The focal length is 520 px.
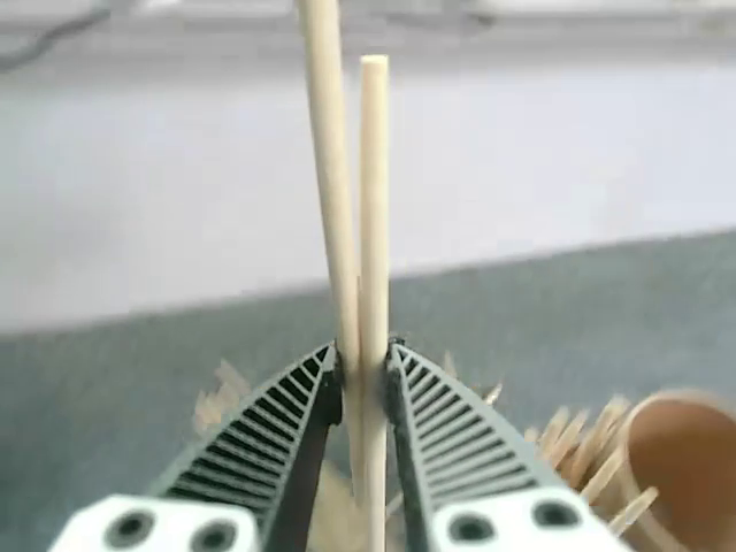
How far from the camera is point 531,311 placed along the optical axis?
0.508m

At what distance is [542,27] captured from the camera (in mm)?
338

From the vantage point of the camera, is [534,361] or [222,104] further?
[534,361]

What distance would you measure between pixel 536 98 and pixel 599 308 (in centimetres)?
22.3

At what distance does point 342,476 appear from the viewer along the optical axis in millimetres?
385

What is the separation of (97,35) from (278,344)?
0.274 meters

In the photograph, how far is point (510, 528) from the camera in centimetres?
7.2

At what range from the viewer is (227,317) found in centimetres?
48.1

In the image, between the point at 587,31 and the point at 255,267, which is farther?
the point at 255,267

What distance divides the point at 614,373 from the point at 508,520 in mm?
445

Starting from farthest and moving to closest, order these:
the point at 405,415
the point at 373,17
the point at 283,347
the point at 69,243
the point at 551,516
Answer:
the point at 283,347, the point at 69,243, the point at 373,17, the point at 405,415, the point at 551,516

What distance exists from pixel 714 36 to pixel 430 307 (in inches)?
12.64

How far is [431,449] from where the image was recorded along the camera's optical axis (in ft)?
0.297

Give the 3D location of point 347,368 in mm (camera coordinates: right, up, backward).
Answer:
(-5, -24, -133)

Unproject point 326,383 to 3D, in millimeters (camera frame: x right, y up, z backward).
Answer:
(-9, -25, -119)

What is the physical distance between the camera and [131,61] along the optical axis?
32.1 cm

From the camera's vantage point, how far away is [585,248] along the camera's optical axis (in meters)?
0.573

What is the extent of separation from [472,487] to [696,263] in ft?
1.956

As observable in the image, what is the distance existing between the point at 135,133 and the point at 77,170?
0.168 feet

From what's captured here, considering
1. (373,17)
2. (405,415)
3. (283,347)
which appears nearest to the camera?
(405,415)

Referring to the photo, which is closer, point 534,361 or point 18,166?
point 18,166

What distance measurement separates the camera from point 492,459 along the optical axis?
88 mm

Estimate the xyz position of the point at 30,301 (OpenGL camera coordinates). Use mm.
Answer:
(-286, -22, -442)
